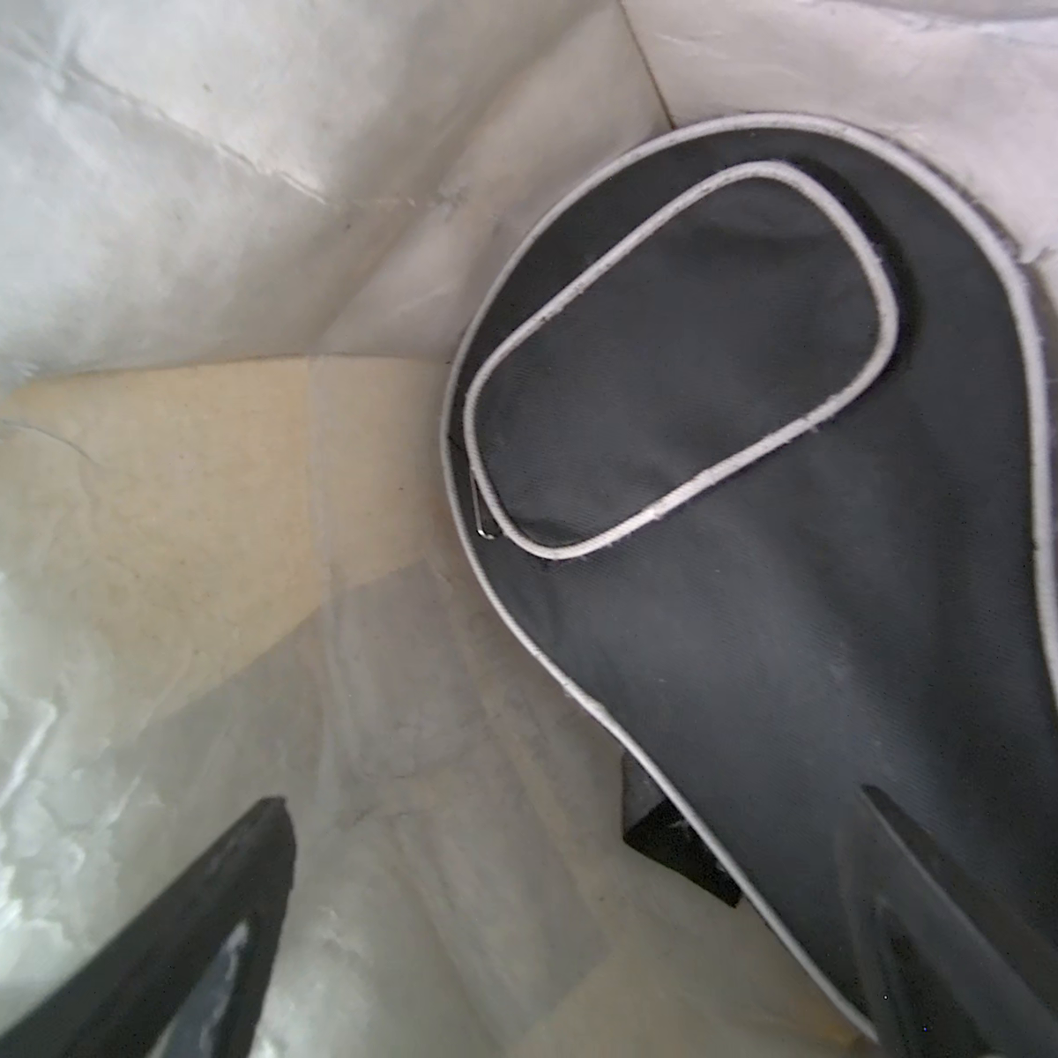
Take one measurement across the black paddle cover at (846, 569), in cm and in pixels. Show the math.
True size ≈ 17.6 cm
Edge pixels: (507, 623), (1051, 537)
Size in pixels = √((1051 − 507)² + (623 − 537)²) = 551 px
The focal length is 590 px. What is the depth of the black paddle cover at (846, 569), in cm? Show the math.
Depth = focal length × true size / size in pixels = 590 × 17.6 / 551 = 18.8 cm
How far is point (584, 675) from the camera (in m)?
0.23
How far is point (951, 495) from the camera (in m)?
0.17
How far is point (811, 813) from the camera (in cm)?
19.1
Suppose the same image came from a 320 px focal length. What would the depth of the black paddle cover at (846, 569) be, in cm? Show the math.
Depth = focal length × true size / size in pixels = 320 × 17.6 / 551 = 10.2 cm
